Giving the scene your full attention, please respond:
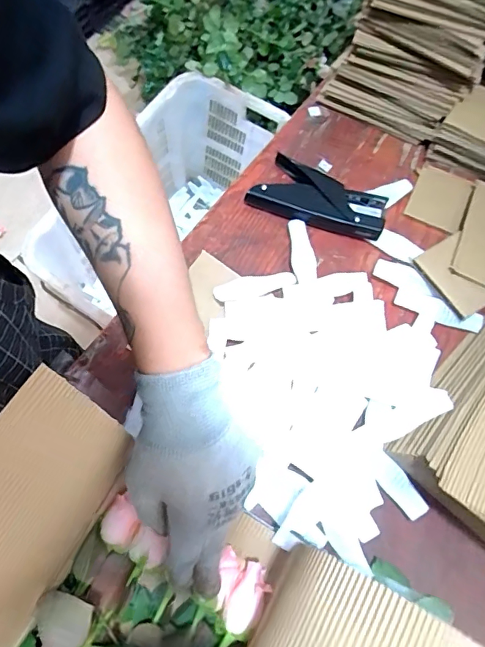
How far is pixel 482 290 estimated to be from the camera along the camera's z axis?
20.54 inches

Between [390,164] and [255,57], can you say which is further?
[255,57]

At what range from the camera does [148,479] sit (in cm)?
29.0

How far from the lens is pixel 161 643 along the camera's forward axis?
32.9 centimetres

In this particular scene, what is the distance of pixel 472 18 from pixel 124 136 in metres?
0.444

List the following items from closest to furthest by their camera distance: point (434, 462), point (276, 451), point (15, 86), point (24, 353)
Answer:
1. point (15, 86)
2. point (24, 353)
3. point (434, 462)
4. point (276, 451)

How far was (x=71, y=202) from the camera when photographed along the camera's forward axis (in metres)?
0.295

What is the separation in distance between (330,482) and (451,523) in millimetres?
122

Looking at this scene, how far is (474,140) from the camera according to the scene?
1.872 feet

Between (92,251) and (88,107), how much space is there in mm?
87

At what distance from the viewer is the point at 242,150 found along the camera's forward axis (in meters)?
1.390

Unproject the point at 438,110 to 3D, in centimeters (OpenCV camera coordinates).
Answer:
(23.0, -25.1, 58.8)

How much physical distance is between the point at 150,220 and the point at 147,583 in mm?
276

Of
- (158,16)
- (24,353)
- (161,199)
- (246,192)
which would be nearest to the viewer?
(24,353)

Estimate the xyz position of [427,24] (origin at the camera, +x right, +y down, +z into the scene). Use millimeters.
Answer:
(201, -329, 549)

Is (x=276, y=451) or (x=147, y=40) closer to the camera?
(x=276, y=451)

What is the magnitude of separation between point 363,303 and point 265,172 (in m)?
0.206

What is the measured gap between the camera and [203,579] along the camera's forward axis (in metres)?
0.326

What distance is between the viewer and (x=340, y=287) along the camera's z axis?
0.521 m

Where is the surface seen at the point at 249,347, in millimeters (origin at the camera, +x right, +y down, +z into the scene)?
(6, 26, 492)

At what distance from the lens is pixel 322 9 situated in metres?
1.707

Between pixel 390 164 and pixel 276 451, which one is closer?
pixel 276 451

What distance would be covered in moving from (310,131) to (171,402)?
462 mm
